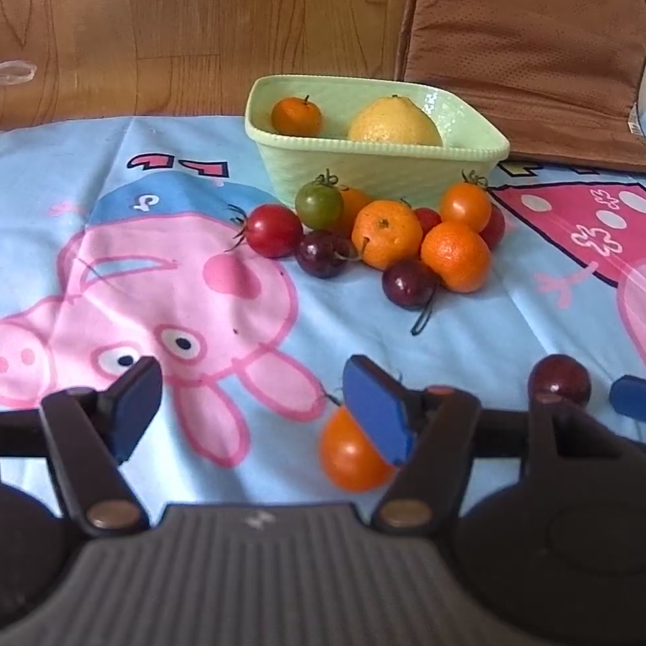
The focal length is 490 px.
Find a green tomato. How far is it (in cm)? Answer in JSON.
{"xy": [319, 204], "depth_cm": 25.2}
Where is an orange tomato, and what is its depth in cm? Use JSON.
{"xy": [352, 464], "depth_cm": 14.7}
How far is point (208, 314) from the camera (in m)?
0.227
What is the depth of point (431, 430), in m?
0.081
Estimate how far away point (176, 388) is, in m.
0.187
